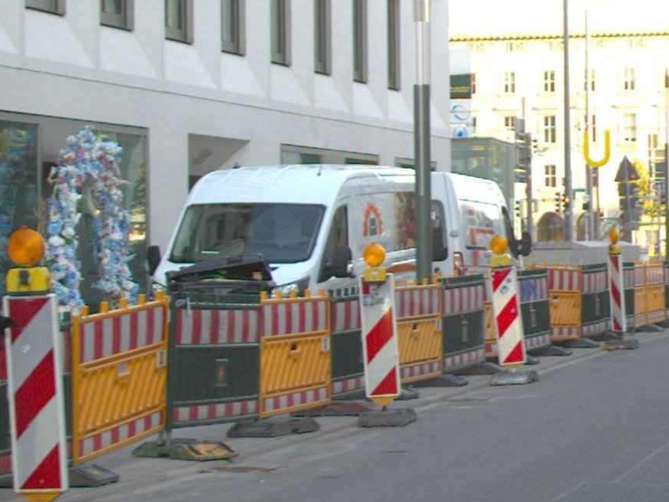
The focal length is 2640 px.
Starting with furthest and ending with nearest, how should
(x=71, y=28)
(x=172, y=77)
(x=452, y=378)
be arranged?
1. (x=172, y=77)
2. (x=71, y=28)
3. (x=452, y=378)

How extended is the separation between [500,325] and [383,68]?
2018cm

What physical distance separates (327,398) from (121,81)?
12786 millimetres

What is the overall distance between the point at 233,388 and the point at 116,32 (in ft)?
49.7

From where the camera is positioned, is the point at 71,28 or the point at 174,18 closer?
the point at 71,28

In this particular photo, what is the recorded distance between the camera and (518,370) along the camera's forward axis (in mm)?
28917

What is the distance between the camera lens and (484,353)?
28282 mm

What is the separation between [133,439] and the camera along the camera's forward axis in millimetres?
17907

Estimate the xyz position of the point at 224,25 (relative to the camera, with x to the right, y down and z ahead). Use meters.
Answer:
(-1.62, -3.31, 39.30)

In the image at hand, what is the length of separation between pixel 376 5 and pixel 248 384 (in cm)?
2733

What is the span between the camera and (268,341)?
20667mm

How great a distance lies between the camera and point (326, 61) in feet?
145

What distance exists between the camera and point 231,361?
19913mm

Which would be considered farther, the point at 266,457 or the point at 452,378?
the point at 452,378

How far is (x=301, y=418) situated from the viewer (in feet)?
69.1

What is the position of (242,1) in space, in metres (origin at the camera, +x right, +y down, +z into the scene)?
(-1.36, -3.70, 39.59)

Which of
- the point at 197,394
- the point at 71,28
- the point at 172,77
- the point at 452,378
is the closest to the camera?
the point at 197,394

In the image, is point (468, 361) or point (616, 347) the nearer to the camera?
point (468, 361)

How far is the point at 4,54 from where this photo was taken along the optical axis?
30891 millimetres

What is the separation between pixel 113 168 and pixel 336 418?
1219 centimetres

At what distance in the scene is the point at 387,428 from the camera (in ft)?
72.2

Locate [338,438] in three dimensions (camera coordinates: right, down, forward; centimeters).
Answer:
(3, 149, 2124)

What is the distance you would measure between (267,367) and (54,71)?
12310 millimetres
